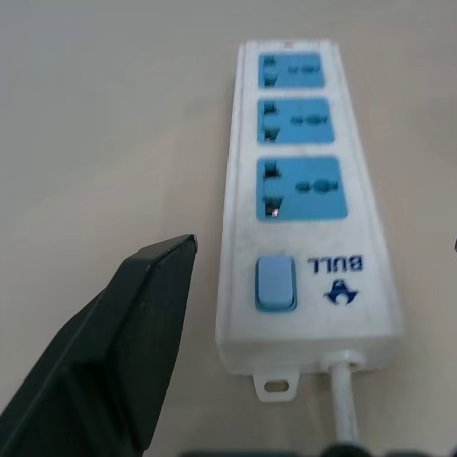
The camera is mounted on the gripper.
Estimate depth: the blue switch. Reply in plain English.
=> Its depth is about 5 in.
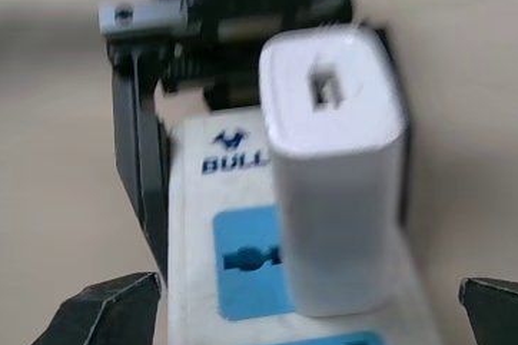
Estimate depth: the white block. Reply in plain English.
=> Its depth is about 4 in.
